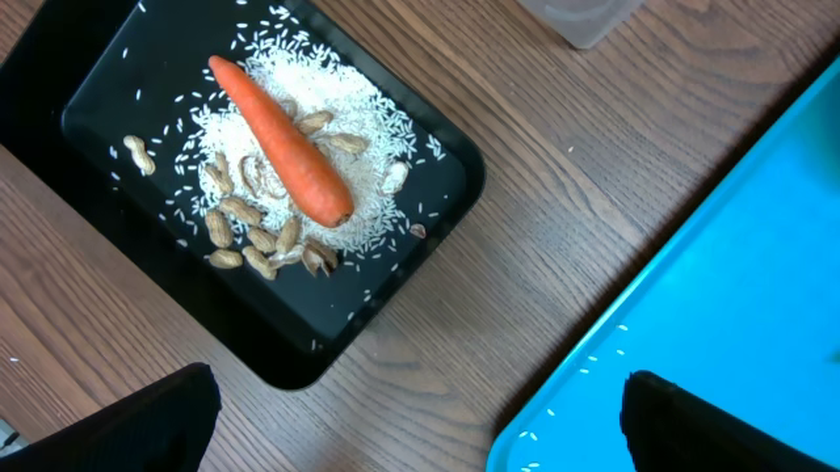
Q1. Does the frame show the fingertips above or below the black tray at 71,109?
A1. below

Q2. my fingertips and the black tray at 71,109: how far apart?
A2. 330mm

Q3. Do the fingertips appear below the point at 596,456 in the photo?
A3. no

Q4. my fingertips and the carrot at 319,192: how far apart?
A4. 164mm

